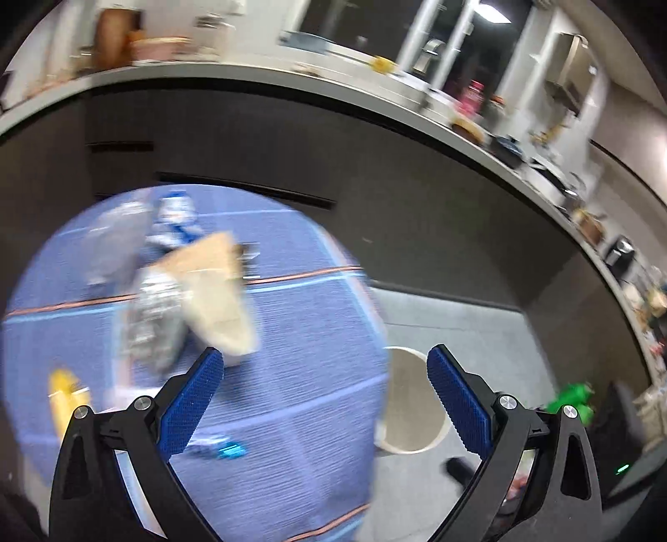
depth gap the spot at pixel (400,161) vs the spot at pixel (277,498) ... 61 cm.
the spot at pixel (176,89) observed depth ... 51 cm.
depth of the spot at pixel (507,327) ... 139 cm.
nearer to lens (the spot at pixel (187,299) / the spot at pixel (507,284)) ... The spot at pixel (187,299).
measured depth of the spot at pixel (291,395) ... 23 cm.
